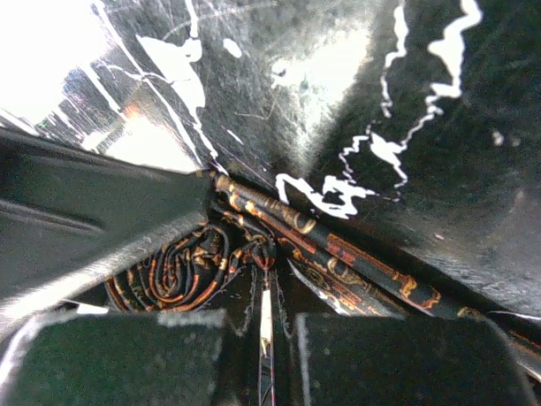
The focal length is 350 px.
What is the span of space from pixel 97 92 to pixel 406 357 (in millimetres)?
123

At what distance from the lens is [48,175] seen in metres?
0.114

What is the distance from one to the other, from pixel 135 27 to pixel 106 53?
24 mm

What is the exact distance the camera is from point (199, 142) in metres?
0.101

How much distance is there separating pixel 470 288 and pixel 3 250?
5.12 inches

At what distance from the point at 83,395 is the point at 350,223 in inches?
2.66

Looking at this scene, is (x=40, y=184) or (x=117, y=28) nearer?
(x=117, y=28)

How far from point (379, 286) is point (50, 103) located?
19.2 centimetres

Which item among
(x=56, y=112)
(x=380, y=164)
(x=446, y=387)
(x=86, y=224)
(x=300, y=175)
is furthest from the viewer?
(x=56, y=112)

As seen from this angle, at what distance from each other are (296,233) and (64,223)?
0.072m

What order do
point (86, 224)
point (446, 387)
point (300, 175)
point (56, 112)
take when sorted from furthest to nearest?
1. point (56, 112)
2. point (86, 224)
3. point (300, 175)
4. point (446, 387)

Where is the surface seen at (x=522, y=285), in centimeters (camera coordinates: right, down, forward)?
(4.6, 1.5, 6.2)

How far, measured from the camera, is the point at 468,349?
0.032 m

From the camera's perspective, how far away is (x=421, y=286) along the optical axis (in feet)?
0.282

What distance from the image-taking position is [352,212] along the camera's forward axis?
79mm

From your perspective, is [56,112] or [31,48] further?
[56,112]

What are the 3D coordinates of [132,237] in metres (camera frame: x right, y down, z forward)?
(-0.041, 0.010, 0.102)

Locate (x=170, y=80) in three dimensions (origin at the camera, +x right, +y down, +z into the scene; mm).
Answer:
(-22, -27, 77)

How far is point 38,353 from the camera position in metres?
0.031

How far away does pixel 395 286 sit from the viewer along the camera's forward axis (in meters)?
0.087

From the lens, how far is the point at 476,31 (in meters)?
0.031

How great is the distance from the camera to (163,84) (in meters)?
0.081
